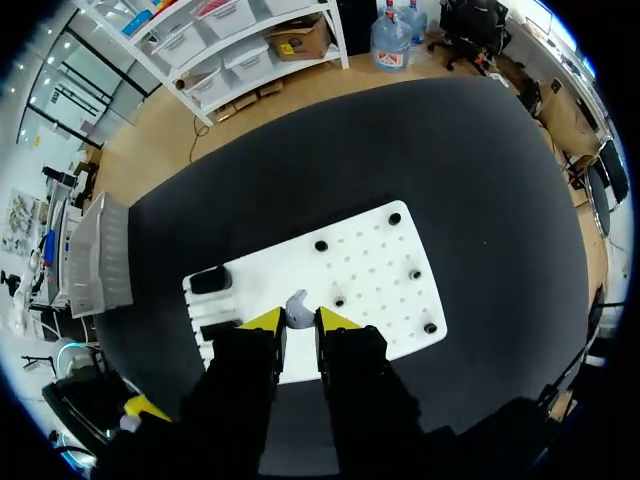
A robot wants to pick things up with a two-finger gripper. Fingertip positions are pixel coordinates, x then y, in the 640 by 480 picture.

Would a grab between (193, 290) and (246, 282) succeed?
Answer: Yes

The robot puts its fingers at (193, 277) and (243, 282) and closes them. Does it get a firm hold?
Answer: Yes

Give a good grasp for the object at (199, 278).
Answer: [[213, 262], [221, 300]]

